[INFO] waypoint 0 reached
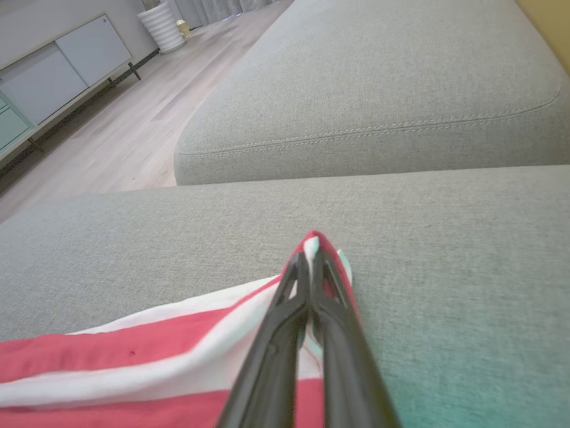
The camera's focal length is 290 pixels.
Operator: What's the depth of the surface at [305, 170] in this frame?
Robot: 15.0 inches.
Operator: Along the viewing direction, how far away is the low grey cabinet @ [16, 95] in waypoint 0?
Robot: 71.2 inches.
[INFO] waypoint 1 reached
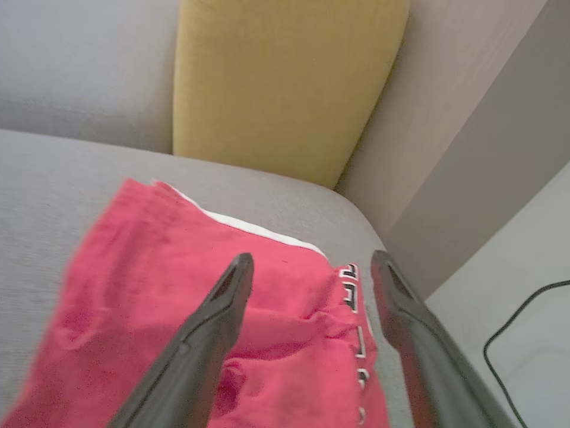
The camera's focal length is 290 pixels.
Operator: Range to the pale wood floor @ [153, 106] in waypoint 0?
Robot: 75.9 inches.
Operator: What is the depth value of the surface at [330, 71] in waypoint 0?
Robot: 16.2 inches.
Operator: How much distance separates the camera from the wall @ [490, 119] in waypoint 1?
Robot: 13.8 inches.
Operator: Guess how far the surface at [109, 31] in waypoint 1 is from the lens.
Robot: 27.0 inches.
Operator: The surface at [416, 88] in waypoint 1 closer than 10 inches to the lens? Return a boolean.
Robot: False
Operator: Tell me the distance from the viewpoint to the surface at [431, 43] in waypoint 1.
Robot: 15.8 inches.
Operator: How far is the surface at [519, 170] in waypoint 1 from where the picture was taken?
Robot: 16.5 inches.
